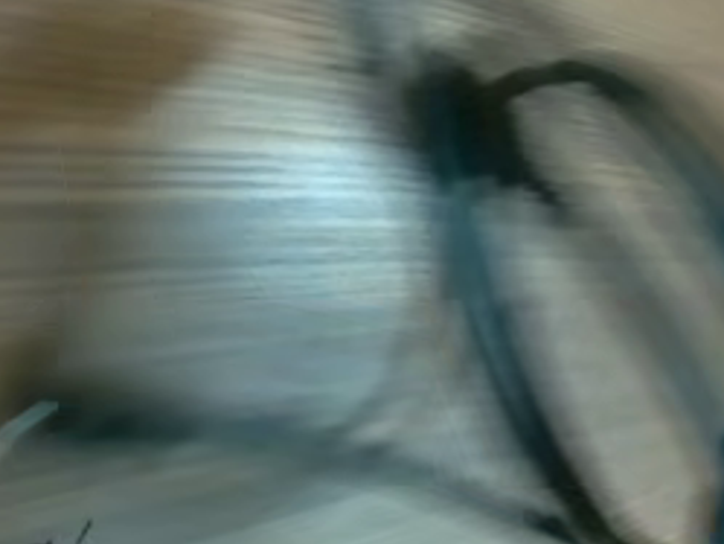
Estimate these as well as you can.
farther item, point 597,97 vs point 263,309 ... point 597,97
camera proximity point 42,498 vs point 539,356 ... point 42,498
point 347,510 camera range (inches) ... 9.9
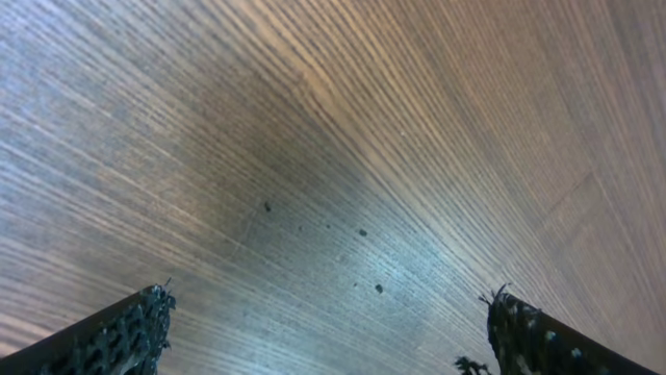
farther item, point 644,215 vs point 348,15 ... point 644,215
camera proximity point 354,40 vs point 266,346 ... point 354,40
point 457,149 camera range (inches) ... 6.3
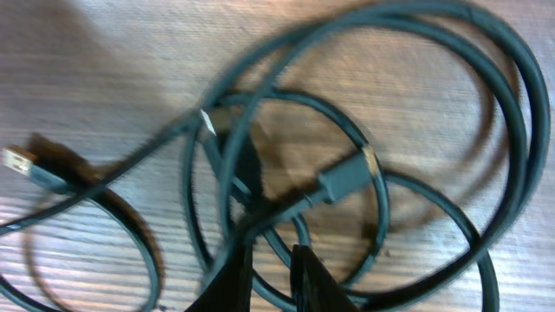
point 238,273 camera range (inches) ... 2.8
